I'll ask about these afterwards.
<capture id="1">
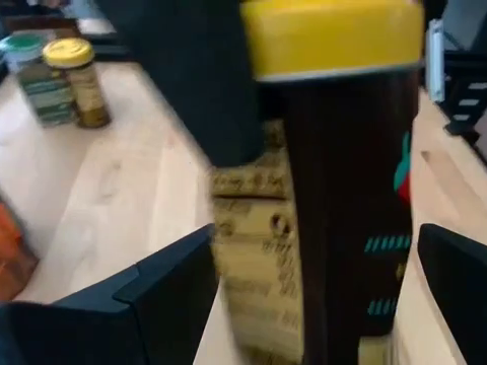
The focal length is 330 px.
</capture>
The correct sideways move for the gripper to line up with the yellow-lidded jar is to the left.
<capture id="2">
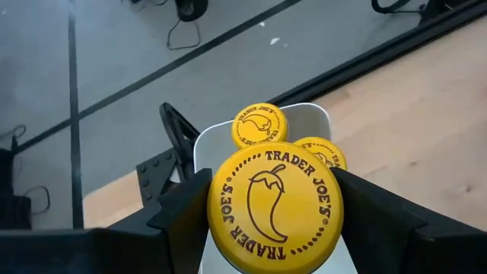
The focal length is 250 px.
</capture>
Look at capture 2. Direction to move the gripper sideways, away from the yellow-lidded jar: left.
